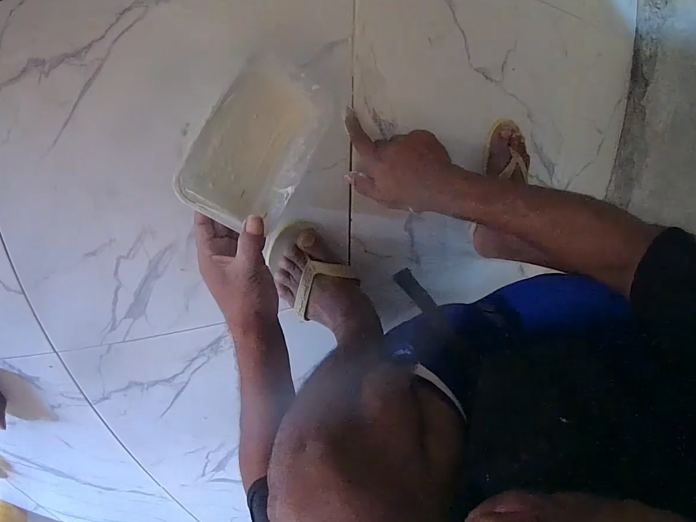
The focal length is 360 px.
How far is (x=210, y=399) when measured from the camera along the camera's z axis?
0.587 meters

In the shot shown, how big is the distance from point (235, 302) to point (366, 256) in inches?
9.71

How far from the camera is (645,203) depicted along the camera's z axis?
2.169ft

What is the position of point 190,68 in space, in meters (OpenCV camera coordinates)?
(-0.172, -0.205, 0.325)

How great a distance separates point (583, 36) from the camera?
49.4cm

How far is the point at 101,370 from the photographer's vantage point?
1.528 feet

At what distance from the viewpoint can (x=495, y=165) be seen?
0.538 meters

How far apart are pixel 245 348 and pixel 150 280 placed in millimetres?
183

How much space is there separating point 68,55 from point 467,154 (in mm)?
571

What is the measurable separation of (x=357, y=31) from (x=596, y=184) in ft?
2.342

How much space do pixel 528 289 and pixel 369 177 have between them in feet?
0.953

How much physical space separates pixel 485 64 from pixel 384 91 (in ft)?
0.599

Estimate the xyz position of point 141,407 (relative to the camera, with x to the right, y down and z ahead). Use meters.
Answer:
(-0.367, 0.268, 0.533)

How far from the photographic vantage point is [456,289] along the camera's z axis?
67.1cm

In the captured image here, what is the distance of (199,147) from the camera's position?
1.103 ft

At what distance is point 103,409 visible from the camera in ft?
1.647

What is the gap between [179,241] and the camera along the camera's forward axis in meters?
0.425

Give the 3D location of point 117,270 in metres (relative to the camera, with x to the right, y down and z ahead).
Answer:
(-0.302, 0.018, 0.406)
